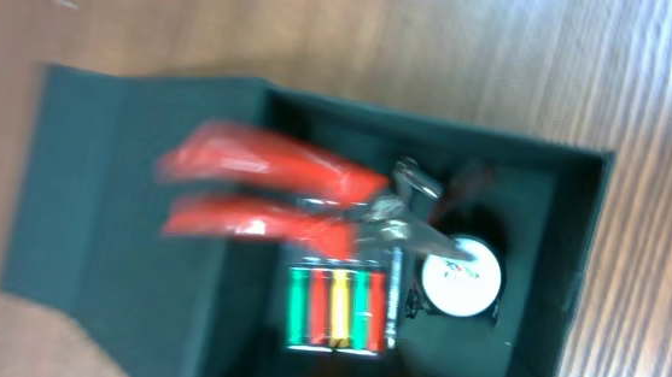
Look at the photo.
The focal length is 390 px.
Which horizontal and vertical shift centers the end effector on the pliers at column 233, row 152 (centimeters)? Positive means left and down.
[5.7, -2.4]
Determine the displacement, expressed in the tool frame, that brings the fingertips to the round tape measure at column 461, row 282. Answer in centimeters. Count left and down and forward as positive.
[-5.4, 6.3, 11.9]
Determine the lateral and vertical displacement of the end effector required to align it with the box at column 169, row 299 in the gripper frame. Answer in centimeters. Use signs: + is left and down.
[12.0, 7.5]
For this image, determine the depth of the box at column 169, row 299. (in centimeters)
23.5
